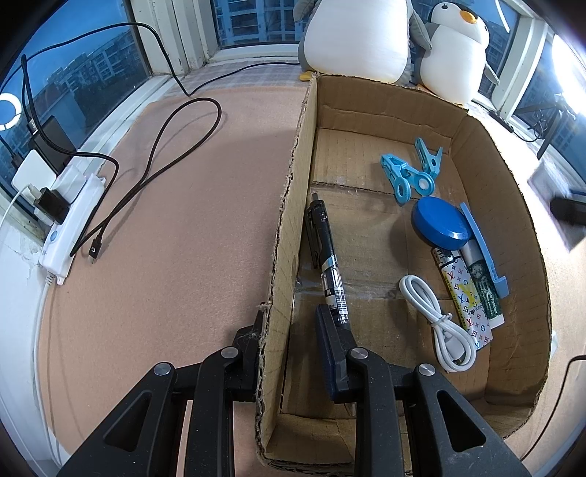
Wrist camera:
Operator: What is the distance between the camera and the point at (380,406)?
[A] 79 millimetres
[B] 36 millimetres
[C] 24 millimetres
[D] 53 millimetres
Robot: [D]
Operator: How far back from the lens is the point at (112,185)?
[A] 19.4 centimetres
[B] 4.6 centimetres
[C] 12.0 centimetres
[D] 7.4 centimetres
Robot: [A]
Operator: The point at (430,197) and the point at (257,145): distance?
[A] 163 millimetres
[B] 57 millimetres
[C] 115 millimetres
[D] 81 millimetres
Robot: [A]
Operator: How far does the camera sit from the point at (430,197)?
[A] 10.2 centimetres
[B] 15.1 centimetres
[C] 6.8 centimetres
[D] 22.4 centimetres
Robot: [B]
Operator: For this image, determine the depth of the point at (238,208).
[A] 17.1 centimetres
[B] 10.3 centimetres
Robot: [A]
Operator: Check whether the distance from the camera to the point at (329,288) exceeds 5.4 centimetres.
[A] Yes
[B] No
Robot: [A]
